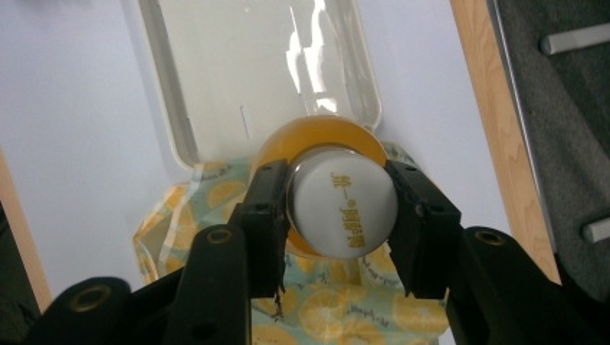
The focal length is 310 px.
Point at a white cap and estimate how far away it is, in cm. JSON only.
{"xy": [344, 203], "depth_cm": 8.8}
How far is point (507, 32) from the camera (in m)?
1.112
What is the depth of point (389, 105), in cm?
35.9
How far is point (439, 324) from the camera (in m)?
0.255
